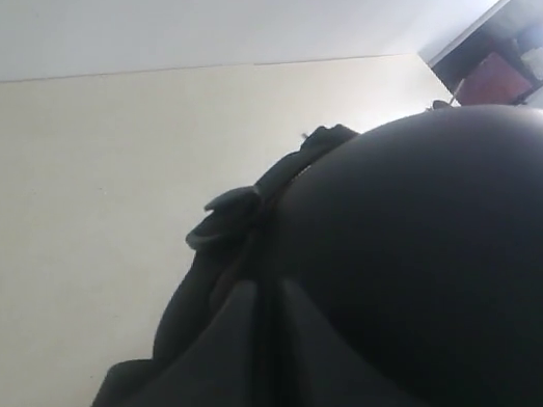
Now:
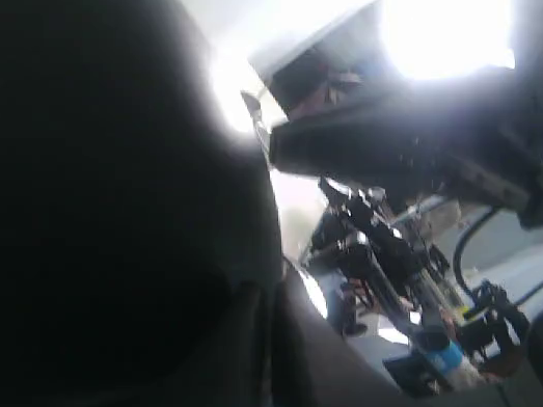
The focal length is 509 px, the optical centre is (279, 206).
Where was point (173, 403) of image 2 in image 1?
on the gripper
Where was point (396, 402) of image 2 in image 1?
on the gripper
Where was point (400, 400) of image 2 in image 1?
on the gripper
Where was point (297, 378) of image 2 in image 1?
on the gripper
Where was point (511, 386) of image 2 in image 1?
out of view
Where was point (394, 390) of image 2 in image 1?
on the gripper
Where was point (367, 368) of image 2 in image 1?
on the gripper
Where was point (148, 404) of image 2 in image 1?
on the gripper
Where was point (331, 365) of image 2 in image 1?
on the gripper
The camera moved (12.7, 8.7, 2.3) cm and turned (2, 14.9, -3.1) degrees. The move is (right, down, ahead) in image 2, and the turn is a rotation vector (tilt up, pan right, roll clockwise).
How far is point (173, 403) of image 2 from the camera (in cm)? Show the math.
In image 1: it moves with the camera, so can't triangulate
Depth ≈ 6.6 cm
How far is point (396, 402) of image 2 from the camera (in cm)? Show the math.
In image 1: it moves with the camera, so can't triangulate
Depth ≈ 7.0 cm
